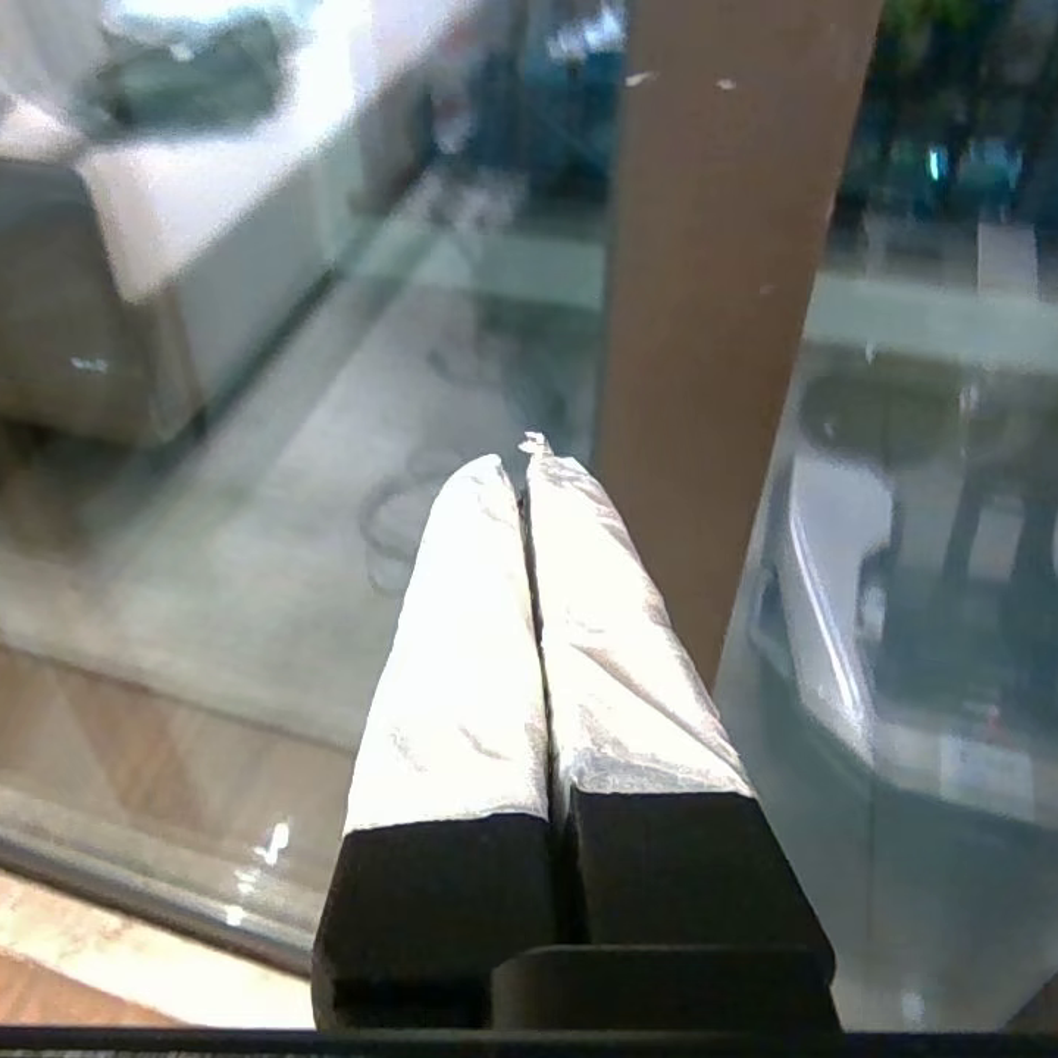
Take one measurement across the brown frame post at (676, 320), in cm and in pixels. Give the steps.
Real span ≈ 7.4 cm
Opposite edges: (606, 307), (800, 343)
Span in the image = √((800 − 606)² + (343 − 307)²) = 197 px
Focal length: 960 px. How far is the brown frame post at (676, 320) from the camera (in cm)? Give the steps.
Depth = focal length × real span / span in the image = 960 × 7.4 / 197 = 36.1 cm
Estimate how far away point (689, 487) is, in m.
0.43
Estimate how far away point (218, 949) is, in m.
1.17
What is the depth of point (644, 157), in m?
0.33
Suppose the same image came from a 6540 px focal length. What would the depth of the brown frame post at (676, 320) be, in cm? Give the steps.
Depth = focal length × real span / span in the image = 6540 × 7.4 / 197 = 245.7 cm
